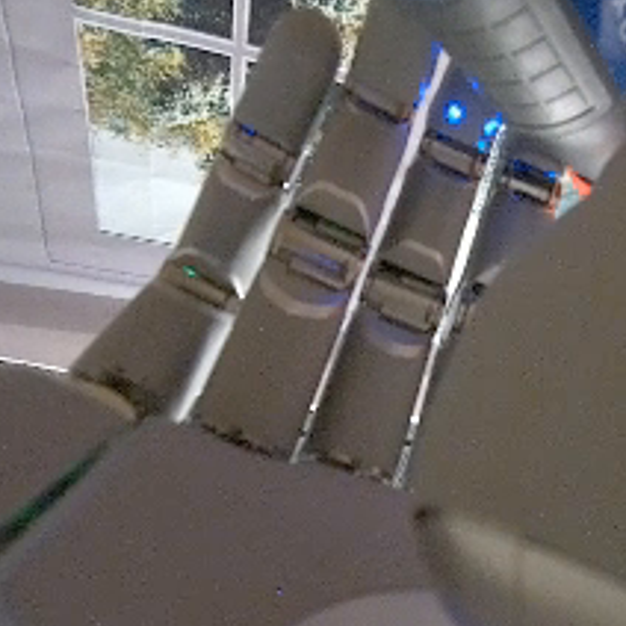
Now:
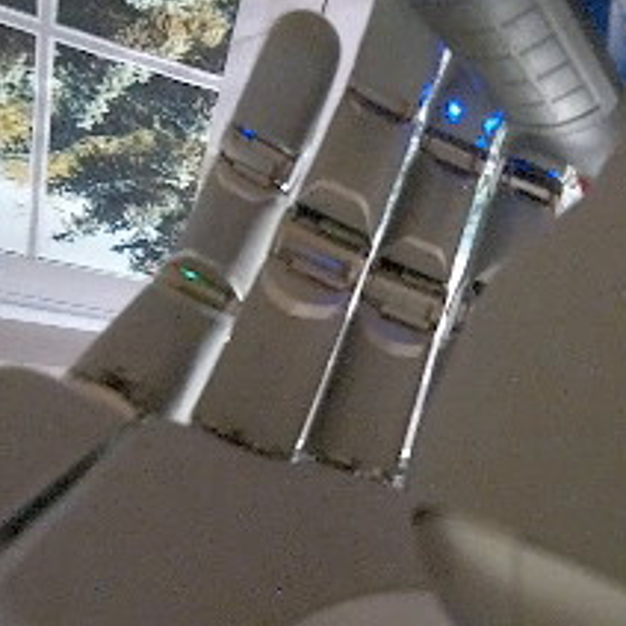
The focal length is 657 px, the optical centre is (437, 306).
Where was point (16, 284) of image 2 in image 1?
hidden
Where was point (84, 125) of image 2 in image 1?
hidden
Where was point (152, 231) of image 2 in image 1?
hidden
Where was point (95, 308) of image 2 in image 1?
hidden
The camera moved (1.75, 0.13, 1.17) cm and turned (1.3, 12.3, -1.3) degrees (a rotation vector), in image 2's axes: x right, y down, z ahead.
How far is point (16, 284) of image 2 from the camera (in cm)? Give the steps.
In image 1: hidden, so can't triangulate
Depth ≈ 58.6 cm
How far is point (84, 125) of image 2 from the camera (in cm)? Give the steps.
In image 1: hidden, so can't triangulate
Depth ≈ 50.2 cm
